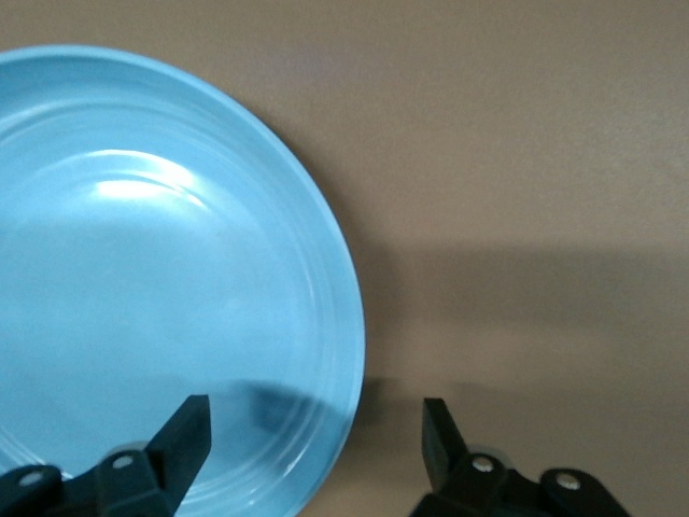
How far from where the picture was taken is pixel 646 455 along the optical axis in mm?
169

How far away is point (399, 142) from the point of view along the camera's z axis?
0.519ft

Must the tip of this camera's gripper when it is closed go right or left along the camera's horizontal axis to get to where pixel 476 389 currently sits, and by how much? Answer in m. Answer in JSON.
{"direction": "right", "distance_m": 0.064}

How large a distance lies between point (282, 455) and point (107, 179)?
0.425 ft

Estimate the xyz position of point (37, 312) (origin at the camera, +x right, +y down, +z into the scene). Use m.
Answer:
(-0.129, 0.022, 0.172)

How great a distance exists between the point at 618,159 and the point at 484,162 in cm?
5.0

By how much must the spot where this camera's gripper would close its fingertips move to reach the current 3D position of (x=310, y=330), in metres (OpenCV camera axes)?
(-0.003, -0.032, -0.001)

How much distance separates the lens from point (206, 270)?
0.17 meters

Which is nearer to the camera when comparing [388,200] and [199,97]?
[199,97]

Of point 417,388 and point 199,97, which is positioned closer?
point 199,97

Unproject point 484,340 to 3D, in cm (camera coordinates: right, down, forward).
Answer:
(5.5, 3.2, 16.7)

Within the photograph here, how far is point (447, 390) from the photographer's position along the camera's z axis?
170 mm

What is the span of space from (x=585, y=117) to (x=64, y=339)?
8.86 inches

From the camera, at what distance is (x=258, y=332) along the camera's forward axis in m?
0.17

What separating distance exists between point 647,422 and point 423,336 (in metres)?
0.10

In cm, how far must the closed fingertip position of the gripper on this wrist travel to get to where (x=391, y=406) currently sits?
3.0

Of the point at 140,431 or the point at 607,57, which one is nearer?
the point at 607,57

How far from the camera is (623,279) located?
0.16 metres

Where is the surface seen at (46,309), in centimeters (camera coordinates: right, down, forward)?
(-12.5, 2.1, 17.2)

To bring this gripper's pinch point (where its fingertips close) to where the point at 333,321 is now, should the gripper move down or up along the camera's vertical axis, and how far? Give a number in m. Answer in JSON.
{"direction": "up", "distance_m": 0.037}

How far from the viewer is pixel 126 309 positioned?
0.557 feet

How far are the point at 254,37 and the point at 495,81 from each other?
9.2 cm

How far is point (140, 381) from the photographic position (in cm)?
17.3

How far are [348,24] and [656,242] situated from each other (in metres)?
0.14

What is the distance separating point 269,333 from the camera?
16.7 centimetres
